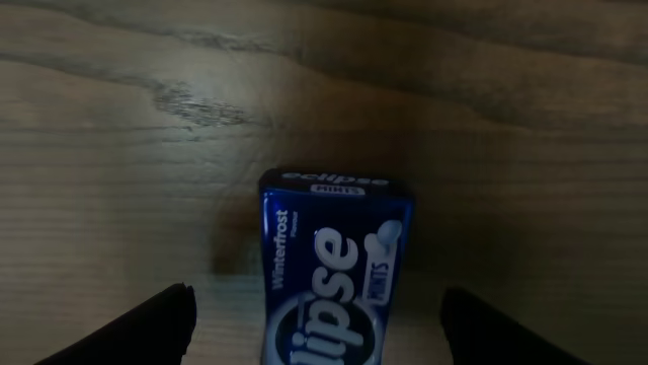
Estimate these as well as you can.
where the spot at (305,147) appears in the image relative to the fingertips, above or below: above
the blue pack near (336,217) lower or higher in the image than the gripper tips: higher
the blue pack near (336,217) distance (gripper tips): 3.0 centimeters
